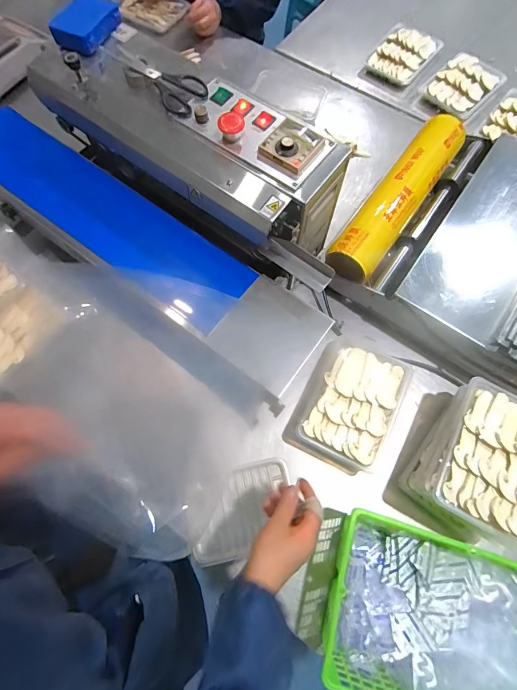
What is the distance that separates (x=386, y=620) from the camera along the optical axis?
0.49m

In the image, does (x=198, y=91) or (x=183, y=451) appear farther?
(x=183, y=451)

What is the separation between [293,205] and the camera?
1.686ft

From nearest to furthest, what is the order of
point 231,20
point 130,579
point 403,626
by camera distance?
point 130,579 → point 403,626 → point 231,20

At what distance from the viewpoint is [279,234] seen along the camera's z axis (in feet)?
1.81

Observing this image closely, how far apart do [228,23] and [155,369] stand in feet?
3.82

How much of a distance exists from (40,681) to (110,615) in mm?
199

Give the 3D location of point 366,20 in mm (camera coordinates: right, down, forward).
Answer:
(388, -1167, 1247)

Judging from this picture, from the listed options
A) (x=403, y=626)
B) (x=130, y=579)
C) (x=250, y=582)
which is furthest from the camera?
(x=403, y=626)

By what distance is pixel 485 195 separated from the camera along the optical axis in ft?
2.30

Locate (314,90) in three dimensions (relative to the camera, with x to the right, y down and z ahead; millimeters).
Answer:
(156, -704, 956)

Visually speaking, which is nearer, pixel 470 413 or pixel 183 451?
pixel 470 413

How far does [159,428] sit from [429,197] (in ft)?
2.51

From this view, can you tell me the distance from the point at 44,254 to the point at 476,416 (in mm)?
878

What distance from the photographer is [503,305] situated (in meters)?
0.61

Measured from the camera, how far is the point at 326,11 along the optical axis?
3.882ft

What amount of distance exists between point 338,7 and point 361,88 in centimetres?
48.0

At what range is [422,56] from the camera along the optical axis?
1010 mm

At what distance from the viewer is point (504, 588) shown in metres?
0.52

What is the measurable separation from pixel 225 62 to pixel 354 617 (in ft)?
4.26

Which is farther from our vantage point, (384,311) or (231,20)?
(231,20)

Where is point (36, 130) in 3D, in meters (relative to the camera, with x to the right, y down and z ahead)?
(-0.429, -0.414, 0.669)

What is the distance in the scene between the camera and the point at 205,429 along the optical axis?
66.8 centimetres
